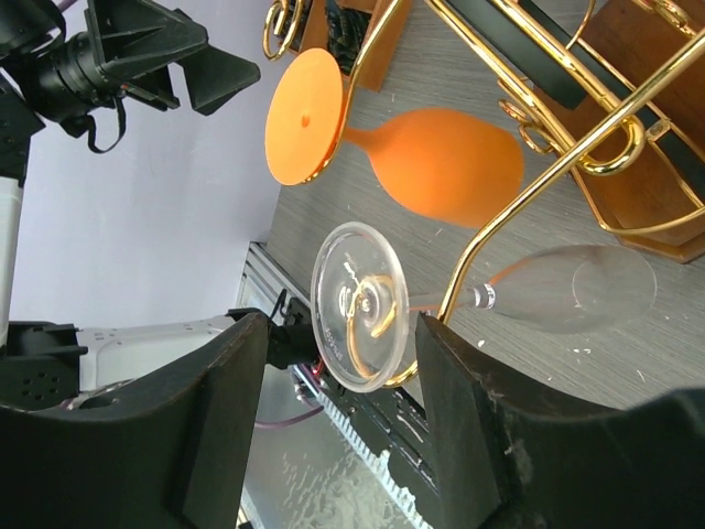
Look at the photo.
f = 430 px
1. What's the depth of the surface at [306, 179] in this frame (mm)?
approx. 235mm
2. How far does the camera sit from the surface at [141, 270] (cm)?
approx. 82.7cm
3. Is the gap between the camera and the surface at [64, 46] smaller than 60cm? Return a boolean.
true
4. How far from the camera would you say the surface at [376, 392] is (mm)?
approx. 593mm
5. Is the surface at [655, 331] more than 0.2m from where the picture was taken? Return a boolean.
true
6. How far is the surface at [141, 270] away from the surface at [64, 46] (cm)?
approx. 51.8cm
